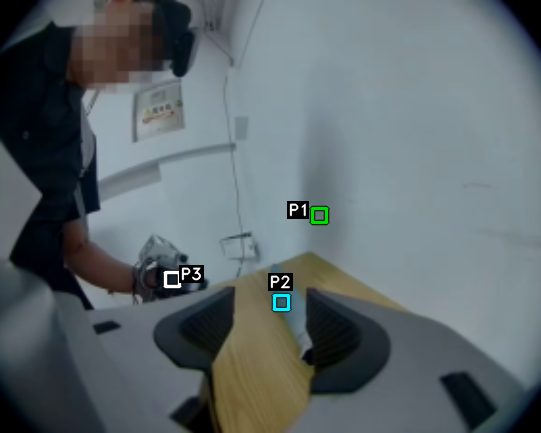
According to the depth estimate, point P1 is 51.8 cm from the camera.
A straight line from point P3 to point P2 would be 26.5 cm long.
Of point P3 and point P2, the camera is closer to point P3.
